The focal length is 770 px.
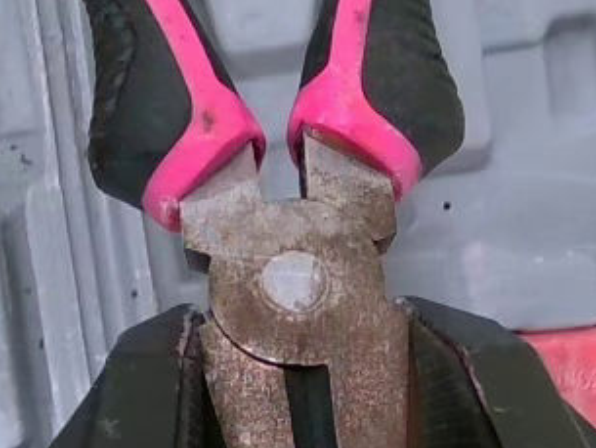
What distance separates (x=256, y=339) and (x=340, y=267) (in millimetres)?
13

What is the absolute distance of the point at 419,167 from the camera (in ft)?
0.32

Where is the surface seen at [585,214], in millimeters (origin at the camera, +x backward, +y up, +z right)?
(-160, 2, 58)

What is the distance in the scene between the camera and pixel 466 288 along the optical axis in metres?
0.16

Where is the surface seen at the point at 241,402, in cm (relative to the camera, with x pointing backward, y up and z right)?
(-8.6, -2.0, -0.6)

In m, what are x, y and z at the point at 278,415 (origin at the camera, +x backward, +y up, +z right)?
(-0.086, -0.022, -0.002)

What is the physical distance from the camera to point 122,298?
0.15 meters

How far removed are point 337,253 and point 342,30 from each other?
29mm

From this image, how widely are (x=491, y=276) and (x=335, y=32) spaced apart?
0.08 meters

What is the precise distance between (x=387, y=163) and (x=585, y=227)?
0.08 meters

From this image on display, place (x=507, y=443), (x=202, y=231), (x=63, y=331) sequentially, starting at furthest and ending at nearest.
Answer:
(x=63, y=331)
(x=202, y=231)
(x=507, y=443)

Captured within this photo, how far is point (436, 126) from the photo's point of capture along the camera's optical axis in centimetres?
9.8

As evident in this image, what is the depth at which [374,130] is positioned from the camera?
0.10 m

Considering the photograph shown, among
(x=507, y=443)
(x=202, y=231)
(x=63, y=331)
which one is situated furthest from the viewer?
(x=63, y=331)

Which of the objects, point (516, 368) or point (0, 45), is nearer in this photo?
point (516, 368)

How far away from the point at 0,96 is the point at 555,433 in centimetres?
13.5

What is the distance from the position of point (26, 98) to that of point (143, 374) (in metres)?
0.10

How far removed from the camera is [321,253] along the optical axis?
3.61 inches

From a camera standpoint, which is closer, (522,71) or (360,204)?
(360,204)

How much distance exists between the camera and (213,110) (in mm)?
95

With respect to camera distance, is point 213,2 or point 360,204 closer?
point 360,204

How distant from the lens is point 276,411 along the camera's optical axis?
0.282ft

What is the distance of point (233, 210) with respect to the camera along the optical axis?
9.3 centimetres
